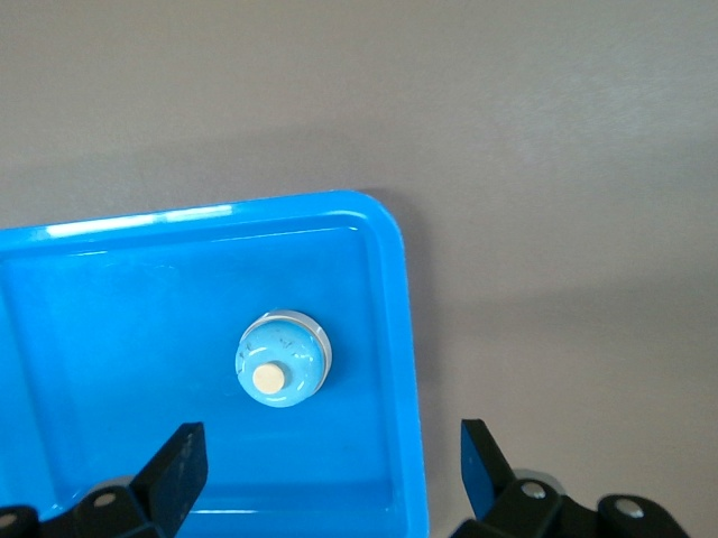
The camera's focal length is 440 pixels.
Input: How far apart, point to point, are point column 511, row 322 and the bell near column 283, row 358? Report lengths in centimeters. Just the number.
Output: 15.0
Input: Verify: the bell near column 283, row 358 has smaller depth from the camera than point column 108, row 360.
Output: Yes.
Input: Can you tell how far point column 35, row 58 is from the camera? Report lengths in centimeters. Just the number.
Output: 29.3
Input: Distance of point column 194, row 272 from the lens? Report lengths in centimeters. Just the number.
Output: 30.7
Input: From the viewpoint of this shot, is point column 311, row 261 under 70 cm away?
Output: Yes.
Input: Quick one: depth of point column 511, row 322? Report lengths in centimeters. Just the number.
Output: 28.8
